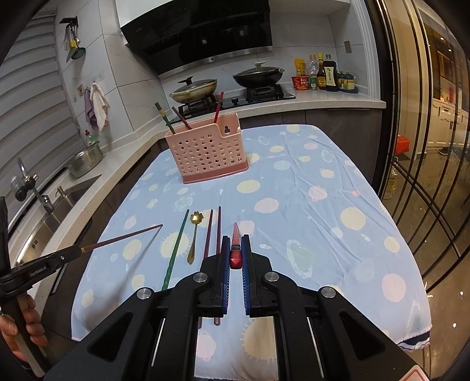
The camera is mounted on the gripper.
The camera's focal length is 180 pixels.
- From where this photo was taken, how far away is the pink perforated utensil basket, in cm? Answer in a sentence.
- I'd say 43.8 centimeters.
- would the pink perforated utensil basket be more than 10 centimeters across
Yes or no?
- Yes
